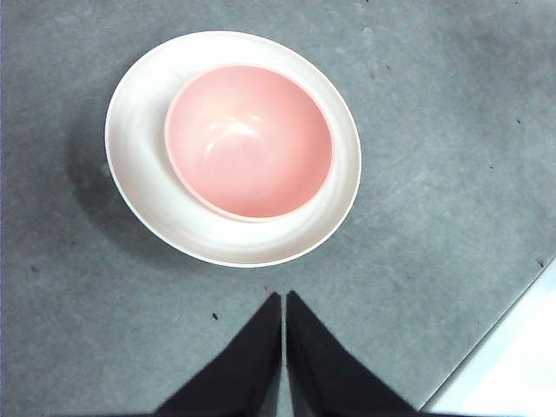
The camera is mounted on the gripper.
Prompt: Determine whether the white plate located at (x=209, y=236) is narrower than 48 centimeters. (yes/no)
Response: Yes

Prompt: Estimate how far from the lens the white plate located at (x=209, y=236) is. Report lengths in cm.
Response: About 28.6 centimeters

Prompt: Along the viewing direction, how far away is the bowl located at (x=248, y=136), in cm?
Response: About 33.4 centimeters

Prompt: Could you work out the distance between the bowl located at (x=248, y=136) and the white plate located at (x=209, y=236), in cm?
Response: About 9.7 centimeters

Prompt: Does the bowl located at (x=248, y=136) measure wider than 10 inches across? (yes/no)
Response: No

